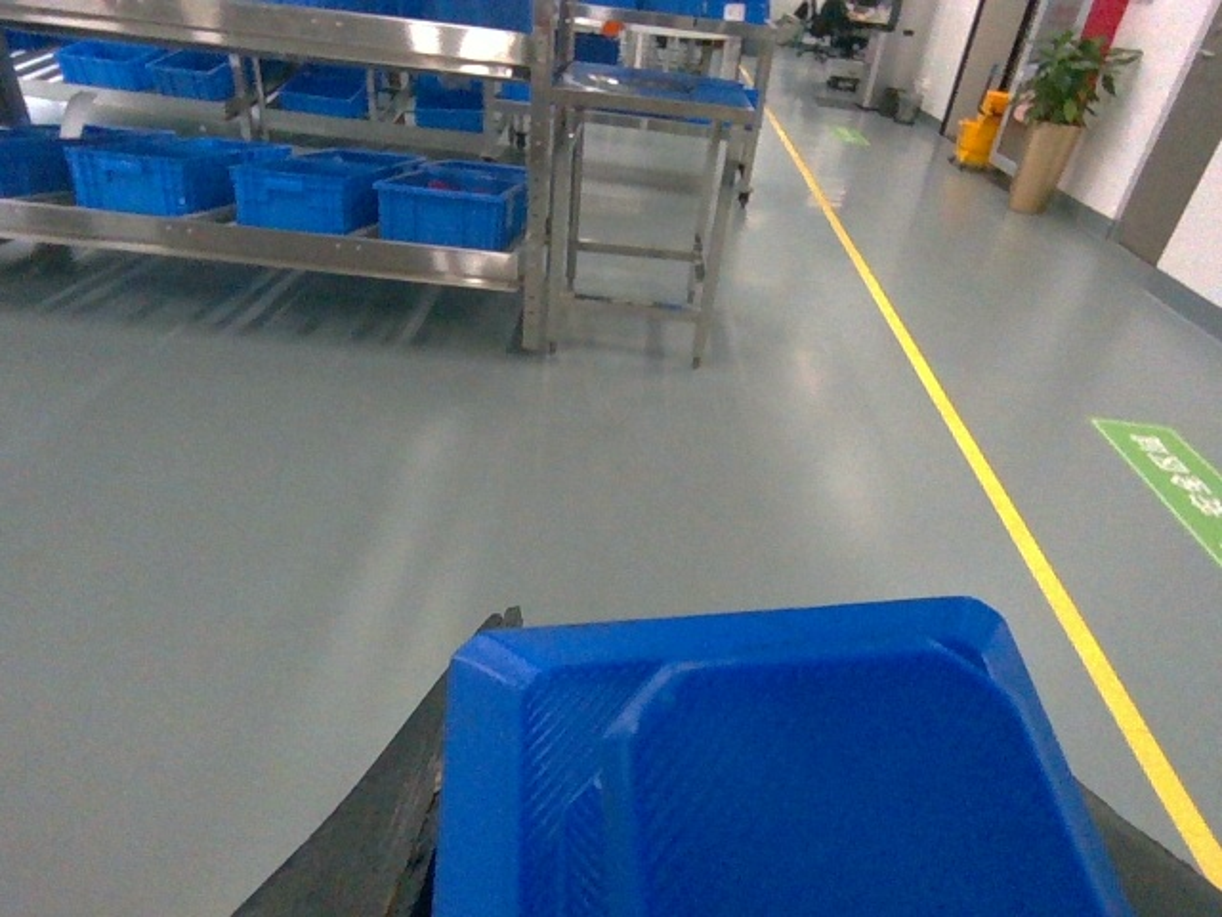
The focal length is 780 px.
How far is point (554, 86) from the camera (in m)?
1.996
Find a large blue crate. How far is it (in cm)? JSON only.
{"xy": [464, 211], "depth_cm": 206.8}
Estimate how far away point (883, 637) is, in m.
0.066
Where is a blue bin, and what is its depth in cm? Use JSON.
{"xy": [736, 768], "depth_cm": 6.2}
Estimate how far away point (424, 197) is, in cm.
205.5
